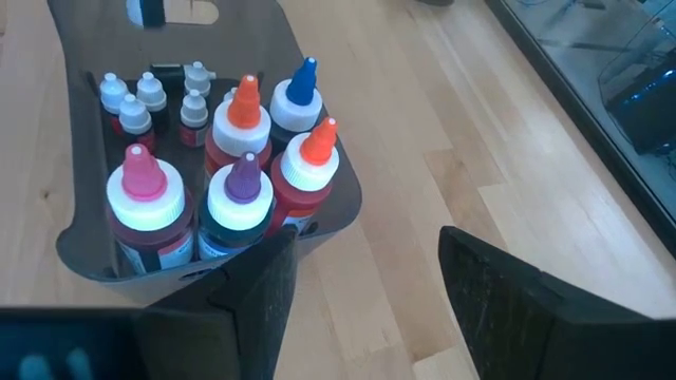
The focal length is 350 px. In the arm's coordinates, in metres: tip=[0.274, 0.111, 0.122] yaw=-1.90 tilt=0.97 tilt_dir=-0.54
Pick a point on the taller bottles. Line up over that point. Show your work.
Taller bottles: at (243, 126)
Spot straight below the gripper: (290, 333)
Offset right in the image ≈ -0.046 m
Offset up in the image ≈ 0.064 m
Image right, in the arm's axes = (cos(yaw), sin(yaw)) = (cos(-1.90), sin(-1.90)) = (-0.323, -0.946)
Image up, in the arm's axes = (-sin(yaw), cos(yaw)) = (0.946, -0.323)
Move = offset right × image right + offset up × image up = -0.046 × (-0.323, -0.946) + 0.064 × (0.946, -0.323) = (0.075, 0.023) m
Goal = tip + move = (0.274, 0.111) + (0.075, 0.023) = (0.349, 0.134) m
Length of the move = √(0.075² + 0.023²) = 0.078 m
Already lined up (within 0.02 m)? 0.078 ≥ 0.02, so no
